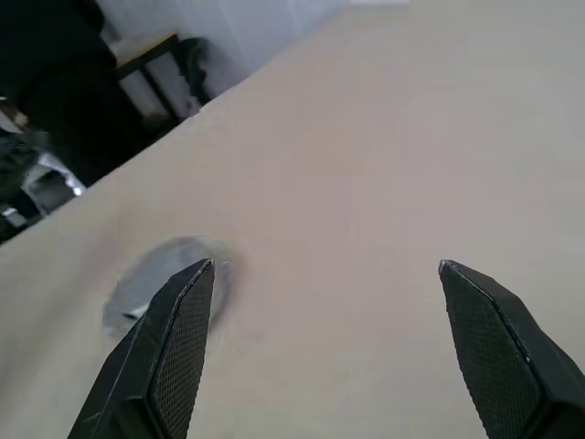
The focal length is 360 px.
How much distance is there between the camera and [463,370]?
0.295ft

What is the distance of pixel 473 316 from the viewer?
8.5 cm

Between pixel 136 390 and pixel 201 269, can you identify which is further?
pixel 201 269

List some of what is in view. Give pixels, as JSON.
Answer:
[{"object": "housing", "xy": [156, 279]}]

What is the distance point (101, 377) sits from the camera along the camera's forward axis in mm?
65

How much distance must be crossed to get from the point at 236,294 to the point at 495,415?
0.217 meters

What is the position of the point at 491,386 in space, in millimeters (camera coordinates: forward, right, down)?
(76, 43, 36)

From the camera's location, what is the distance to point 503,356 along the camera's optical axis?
0.072m

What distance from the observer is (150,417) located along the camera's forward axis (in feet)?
0.204

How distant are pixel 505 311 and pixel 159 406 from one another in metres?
0.071

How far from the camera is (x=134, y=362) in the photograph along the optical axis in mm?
66

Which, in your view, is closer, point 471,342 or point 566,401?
point 566,401

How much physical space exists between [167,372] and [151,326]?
0.40 inches

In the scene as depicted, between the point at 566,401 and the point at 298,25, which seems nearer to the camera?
the point at 566,401

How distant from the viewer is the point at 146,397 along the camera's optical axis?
0.061 meters

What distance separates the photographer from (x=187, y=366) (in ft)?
0.260

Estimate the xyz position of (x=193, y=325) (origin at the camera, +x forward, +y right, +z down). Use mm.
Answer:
(86, -23, 25)
